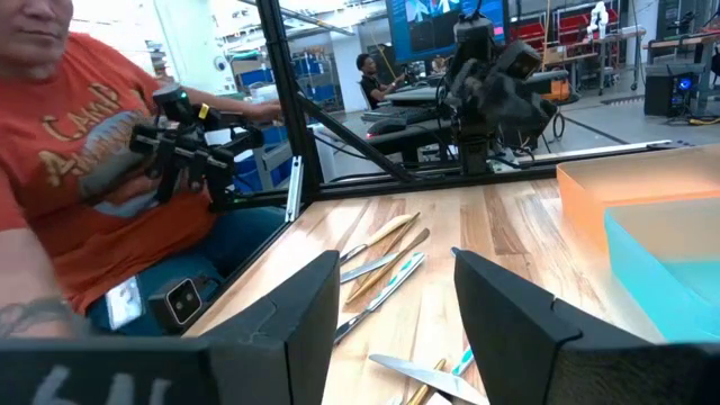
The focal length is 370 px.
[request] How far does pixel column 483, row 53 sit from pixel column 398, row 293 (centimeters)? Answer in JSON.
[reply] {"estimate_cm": 40.0}
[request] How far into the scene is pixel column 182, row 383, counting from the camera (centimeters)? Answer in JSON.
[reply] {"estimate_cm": 3.6}
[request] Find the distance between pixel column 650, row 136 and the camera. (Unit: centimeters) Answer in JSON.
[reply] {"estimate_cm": 288.9}
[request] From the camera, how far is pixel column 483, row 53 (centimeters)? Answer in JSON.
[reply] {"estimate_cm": 56.9}
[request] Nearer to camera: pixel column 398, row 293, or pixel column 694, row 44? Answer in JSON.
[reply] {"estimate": "pixel column 398, row 293"}
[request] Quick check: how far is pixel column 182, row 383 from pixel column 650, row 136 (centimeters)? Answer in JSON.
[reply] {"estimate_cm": 371.3}
